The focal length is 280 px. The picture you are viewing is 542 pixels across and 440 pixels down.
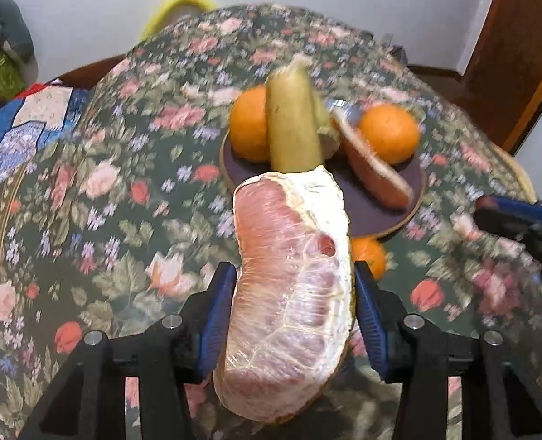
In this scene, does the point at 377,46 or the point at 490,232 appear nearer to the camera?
the point at 490,232

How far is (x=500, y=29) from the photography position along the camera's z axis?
3.697ft

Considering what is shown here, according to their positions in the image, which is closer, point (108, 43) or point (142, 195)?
point (142, 195)

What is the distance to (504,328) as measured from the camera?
0.153 m

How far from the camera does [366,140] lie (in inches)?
9.64

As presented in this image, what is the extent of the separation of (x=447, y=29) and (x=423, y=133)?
6.685 feet

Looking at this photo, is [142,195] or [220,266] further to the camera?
[142,195]

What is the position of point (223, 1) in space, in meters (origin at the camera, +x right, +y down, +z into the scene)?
(-0.270, -1.083, 1.069)

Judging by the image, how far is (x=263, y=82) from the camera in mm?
371

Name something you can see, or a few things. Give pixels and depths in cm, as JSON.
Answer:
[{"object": "peeled pomelo wedge", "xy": [289, 295], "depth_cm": 10.4}]

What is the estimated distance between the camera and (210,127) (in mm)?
283

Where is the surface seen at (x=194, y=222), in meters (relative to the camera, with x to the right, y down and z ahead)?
(-0.060, 0.002, 0.212)

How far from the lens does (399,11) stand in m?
1.272

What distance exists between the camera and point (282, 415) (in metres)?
0.087

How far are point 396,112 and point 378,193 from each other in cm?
8.9

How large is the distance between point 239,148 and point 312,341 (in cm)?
17.8

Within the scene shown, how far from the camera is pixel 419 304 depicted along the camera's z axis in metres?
0.175

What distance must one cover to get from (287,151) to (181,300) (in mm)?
125
